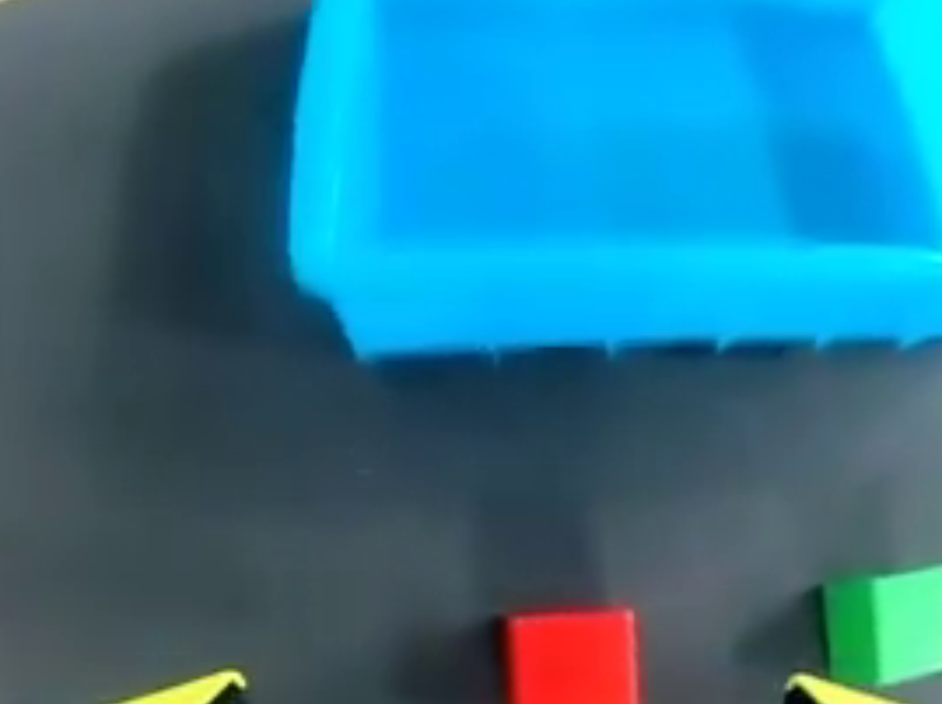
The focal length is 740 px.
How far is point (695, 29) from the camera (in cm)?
24.6
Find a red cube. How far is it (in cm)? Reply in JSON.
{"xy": [569, 674], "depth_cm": 16.7}
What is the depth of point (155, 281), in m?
0.216
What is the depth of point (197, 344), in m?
0.211
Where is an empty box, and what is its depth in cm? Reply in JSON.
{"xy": [677, 99], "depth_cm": 23.8}
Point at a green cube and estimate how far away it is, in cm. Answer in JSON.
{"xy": [891, 618], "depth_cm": 17.4}
